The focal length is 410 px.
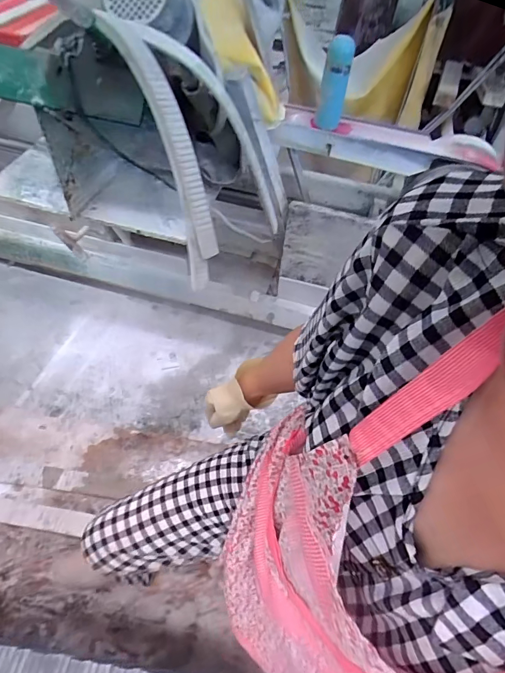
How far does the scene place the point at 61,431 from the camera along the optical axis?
4.263 feet

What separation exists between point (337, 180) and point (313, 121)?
20.03 inches

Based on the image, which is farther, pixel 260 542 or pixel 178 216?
pixel 178 216

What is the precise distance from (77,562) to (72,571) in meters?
0.020

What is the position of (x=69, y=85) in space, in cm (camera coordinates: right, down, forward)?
(-34.3, -47.0, 76.8)

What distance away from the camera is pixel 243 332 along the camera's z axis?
6.508 feet

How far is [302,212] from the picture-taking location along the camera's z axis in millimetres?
1304

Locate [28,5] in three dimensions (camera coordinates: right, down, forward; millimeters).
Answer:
(-542, -802, 996)

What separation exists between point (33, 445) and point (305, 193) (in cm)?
133.5

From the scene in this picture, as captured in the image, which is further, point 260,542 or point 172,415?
point 172,415

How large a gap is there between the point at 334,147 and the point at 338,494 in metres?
1.130

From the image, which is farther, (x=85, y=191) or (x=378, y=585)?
(x=85, y=191)

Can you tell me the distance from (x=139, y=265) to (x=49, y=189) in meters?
0.927

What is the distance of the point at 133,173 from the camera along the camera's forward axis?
3.871 feet

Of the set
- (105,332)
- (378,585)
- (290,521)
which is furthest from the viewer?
(105,332)

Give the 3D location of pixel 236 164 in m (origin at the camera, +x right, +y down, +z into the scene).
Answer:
(-0.045, -0.498, 1.191)

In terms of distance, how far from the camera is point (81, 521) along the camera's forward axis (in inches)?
42.30

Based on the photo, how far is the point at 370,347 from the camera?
26.7 centimetres

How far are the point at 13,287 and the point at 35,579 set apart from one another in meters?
1.816

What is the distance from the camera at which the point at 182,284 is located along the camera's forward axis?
2.034 m

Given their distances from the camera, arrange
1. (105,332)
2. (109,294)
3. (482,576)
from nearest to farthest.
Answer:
(482,576)
(105,332)
(109,294)

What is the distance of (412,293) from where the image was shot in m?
0.233

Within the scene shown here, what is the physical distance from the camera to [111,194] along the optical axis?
1141mm
